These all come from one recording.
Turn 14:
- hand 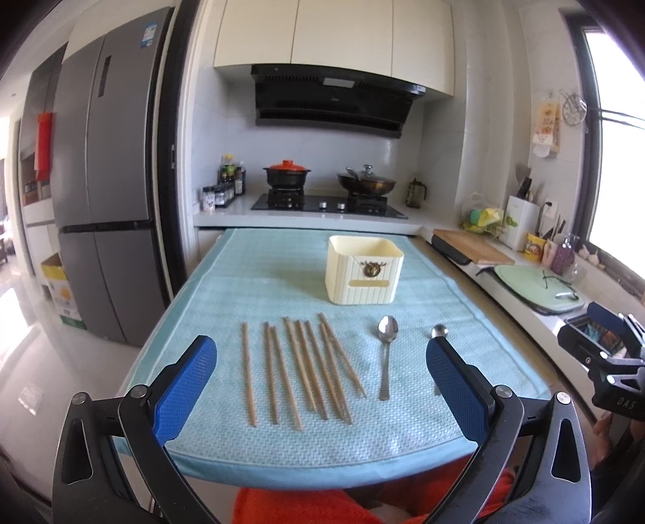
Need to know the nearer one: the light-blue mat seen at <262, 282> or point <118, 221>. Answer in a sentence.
The light-blue mat seen at <262, 282> is closer to the camera.
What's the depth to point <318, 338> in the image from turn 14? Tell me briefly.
0.451 m, roughly.
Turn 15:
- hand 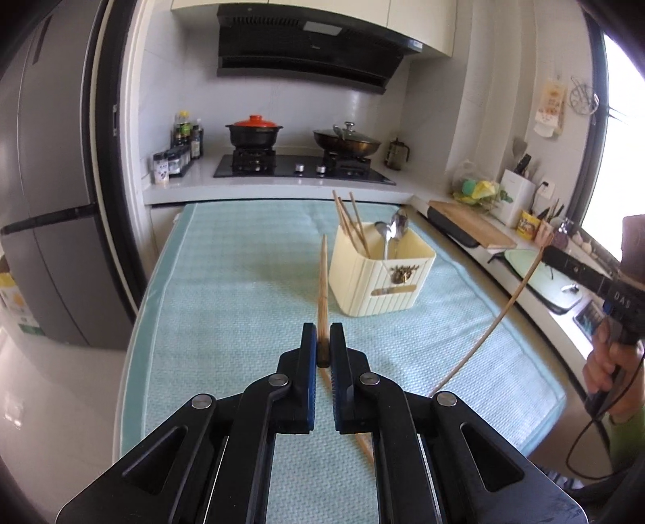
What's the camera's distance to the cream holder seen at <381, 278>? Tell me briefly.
Depth: 0.385 m.
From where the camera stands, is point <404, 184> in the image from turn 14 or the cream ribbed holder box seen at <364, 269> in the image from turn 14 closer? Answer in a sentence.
The cream ribbed holder box seen at <364, 269> in the image from turn 14 is closest.
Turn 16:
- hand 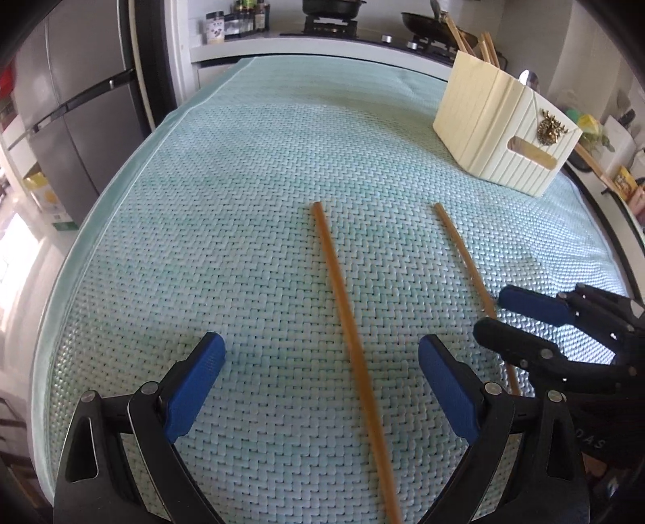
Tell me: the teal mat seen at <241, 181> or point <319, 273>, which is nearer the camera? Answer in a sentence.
Point <319, 273> is nearer the lens.
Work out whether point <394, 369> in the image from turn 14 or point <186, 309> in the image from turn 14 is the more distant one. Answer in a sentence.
Point <186, 309> in the image from turn 14 is farther.
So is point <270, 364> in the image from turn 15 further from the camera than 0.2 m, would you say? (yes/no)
yes
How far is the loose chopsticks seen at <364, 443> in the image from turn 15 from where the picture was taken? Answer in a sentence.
It's roughly 0.245 m from the lens.
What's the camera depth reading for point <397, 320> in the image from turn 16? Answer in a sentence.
I'd estimate 0.127 m.
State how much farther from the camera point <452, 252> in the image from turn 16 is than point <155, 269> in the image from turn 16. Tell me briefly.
Something like 0.026 m.
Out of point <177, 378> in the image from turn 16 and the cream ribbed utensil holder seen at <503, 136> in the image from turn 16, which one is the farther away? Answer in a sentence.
The cream ribbed utensil holder seen at <503, 136> in the image from turn 16 is the farther one.
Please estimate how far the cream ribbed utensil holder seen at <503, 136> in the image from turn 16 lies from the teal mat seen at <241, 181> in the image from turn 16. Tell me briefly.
Estimated: 0.248 m.
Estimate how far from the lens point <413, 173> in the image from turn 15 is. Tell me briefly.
1.223 m.
